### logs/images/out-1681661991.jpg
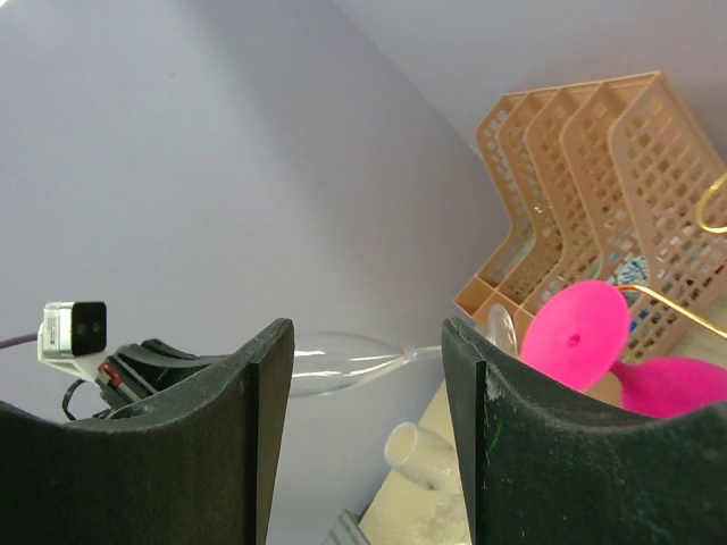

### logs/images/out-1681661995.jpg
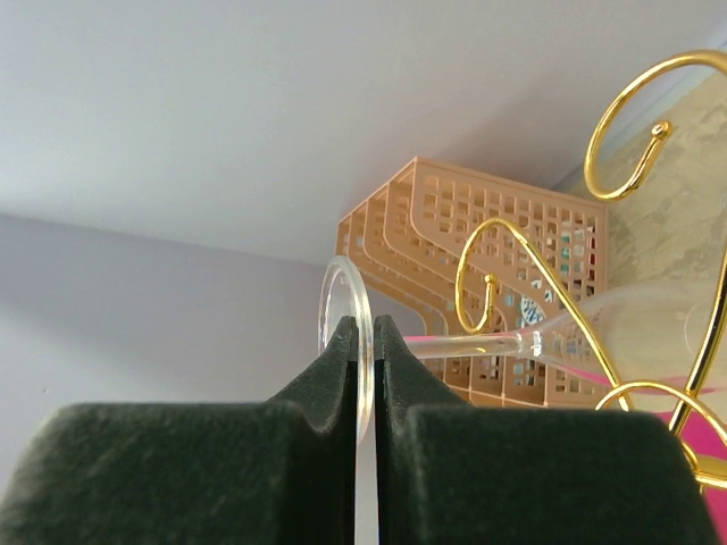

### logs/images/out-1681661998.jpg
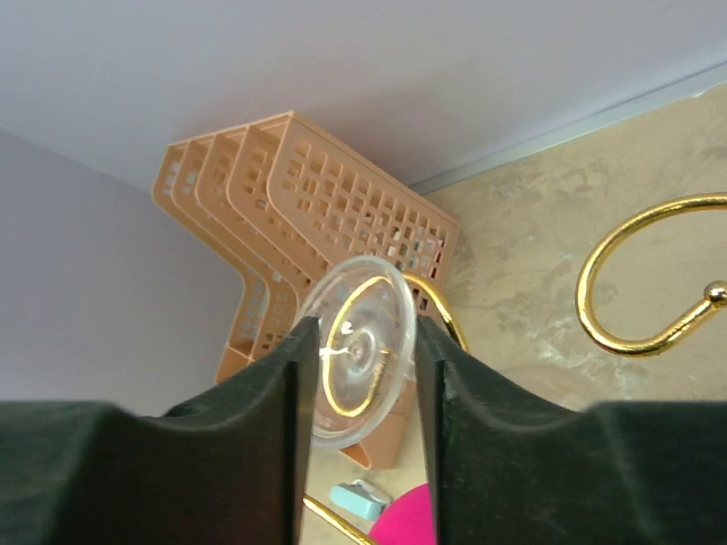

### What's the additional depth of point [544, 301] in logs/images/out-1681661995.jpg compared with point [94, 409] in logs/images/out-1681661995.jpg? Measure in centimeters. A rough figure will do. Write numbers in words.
Forty-eight centimetres

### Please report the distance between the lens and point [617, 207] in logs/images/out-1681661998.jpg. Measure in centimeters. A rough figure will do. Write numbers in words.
Forty-five centimetres

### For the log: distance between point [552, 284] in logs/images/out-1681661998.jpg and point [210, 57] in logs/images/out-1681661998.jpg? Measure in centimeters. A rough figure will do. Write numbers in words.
Forty-four centimetres

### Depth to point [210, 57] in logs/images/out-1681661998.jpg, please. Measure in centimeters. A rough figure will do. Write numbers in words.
Forty-eight centimetres

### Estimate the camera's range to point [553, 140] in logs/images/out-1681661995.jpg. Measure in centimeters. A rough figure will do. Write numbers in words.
Sixty-one centimetres

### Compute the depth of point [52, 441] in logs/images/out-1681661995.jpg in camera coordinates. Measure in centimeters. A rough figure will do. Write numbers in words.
Three centimetres

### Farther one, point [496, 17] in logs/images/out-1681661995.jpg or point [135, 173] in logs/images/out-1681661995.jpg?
Point [135, 173] in logs/images/out-1681661995.jpg

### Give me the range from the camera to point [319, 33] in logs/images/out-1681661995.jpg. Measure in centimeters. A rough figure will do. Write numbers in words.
Forty-seven centimetres

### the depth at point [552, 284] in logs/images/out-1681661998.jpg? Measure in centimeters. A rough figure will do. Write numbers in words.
Forty-seven centimetres

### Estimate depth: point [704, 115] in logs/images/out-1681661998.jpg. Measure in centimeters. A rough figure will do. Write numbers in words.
Forty-two centimetres

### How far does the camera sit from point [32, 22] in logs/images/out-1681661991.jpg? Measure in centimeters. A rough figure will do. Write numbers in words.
Sixty-three centimetres

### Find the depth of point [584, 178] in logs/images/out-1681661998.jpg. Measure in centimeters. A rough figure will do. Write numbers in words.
Forty-eight centimetres

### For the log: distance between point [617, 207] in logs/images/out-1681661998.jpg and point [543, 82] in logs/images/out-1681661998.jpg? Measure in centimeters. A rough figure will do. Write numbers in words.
Sixteen centimetres

